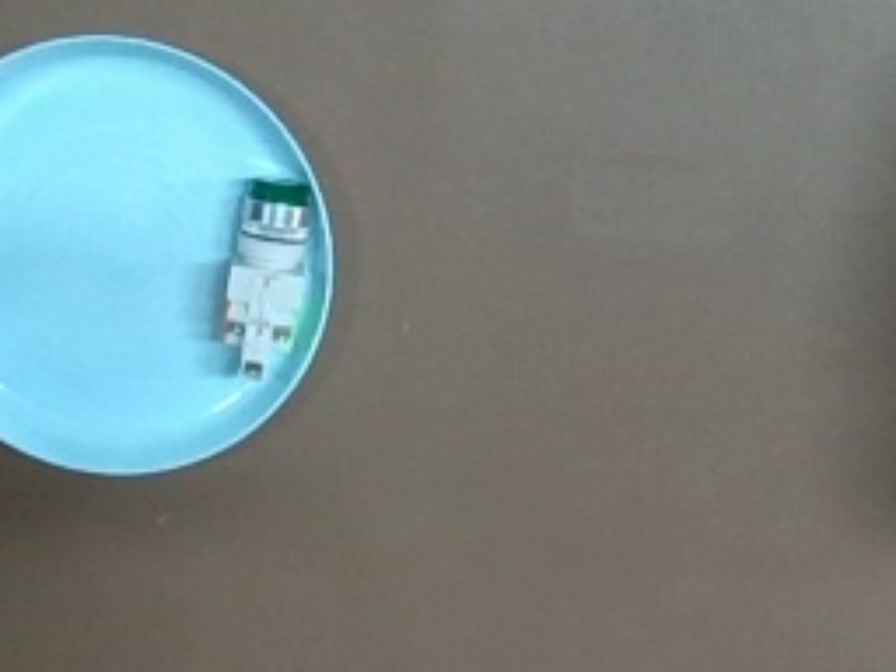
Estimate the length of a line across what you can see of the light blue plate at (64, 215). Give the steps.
Real size ≈ 18.4 cm
Edges: (110, 36), (110, 474)
Size in pixels = 474 - 36 = 438 px
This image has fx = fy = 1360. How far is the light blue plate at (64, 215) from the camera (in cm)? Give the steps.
Distance = focal length · real size / size in pixels = 1360 · 18.4 / 438 = 57.1 cm
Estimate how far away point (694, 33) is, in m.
0.55
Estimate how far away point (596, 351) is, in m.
0.59
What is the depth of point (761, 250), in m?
0.58
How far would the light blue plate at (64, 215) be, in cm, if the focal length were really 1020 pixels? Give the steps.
Distance = focal length · real size / size in pixels = 1020 · 18.4 / 438 = 42.8 cm
